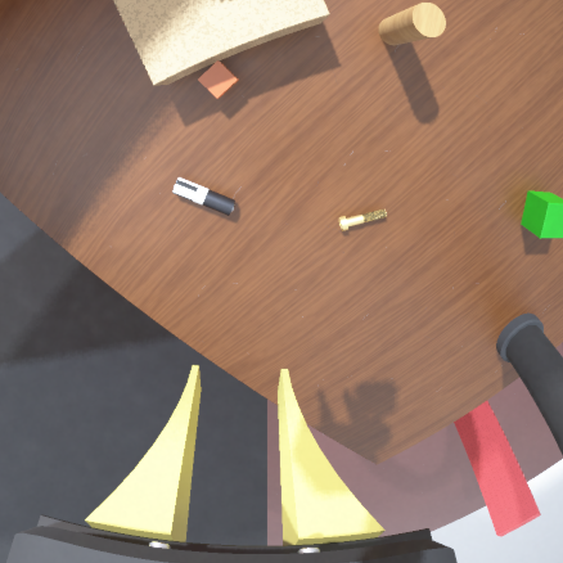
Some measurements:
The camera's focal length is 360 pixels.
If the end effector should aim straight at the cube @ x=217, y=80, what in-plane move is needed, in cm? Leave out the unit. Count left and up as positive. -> [+2.7, +10.4]
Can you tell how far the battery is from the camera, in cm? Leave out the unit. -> 36.1
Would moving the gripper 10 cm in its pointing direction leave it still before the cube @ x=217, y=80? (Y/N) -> Y
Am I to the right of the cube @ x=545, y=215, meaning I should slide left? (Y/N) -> N
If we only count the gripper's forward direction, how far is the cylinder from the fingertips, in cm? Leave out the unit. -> 18.6
